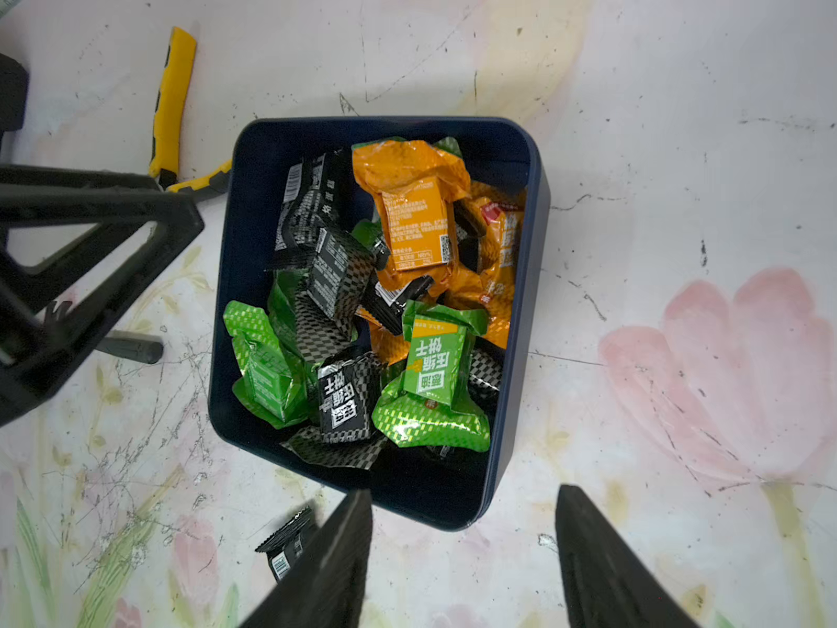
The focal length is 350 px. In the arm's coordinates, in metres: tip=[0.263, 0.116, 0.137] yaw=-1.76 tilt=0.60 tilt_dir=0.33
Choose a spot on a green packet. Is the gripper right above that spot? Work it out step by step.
Green packet: at (428, 411)
Where the gripper would land: (528, 409)
Gap right in the image ~ -0.049 m
Gap up in the image ~ 0.003 m
Image right, in the arm's axes = (cos(yaw), sin(yaw)) = (cos(-1.76), sin(-1.76)) = (-0.188, -0.982)
Image up, in the arm's axes = (-sin(yaw), cos(yaw)) = (0.982, -0.188)
Move = gap right * image right + gap up * image up = -0.049 * (-0.188, -0.982) + 0.003 * (0.982, -0.188) = (0.012, 0.048) m
New position = tip + move = (0.263, 0.116) + (0.012, 0.048) = (0.275, 0.164) m
Distance to move = sqrt(0.012**2 + 0.048**2) = 0.049 m
Lined up (within 0.02 m)? 0.049 >= 0.02, so no
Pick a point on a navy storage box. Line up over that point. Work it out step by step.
Navy storage box: at (487, 138)
Where the gripper would land: (528, 409)
Gap right in the image ~ -0.014 m
Gap up in the image ~ 0.138 m
Image right, in the arm's axes = (cos(yaw), sin(yaw)) = (cos(-1.76), sin(-1.76)) = (-0.188, -0.982)
Image up, in the arm's axes = (-sin(yaw), cos(yaw)) = (0.982, -0.188)
Move = gap right * image right + gap up * image up = -0.014 * (-0.188, -0.982) + 0.138 * (0.982, -0.188) = (0.138, -0.012) m
New position = tip + move = (0.263, 0.116) + (0.138, -0.012) = (0.401, 0.104) m
Distance to move = sqrt(0.138**2 + (-0.012)**2) = 0.139 m
Lined up to begin with (within 0.02 m)? 0.139 >= 0.02, so no
